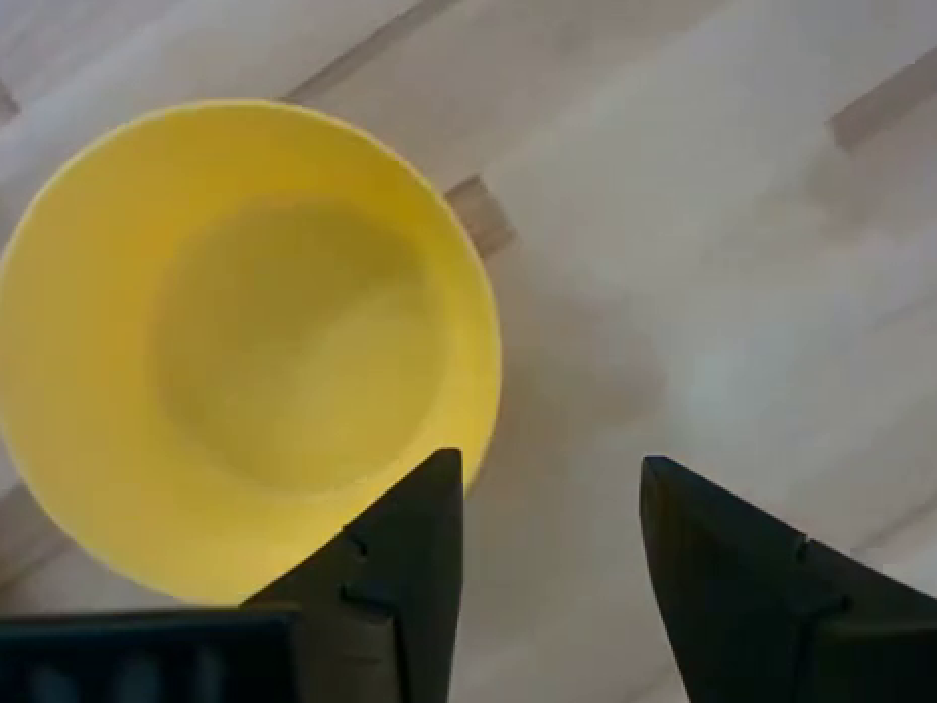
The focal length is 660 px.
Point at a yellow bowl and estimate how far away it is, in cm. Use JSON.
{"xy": [242, 339], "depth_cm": 20.5}
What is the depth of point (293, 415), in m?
0.21
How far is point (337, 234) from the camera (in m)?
0.20
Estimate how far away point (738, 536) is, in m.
0.07
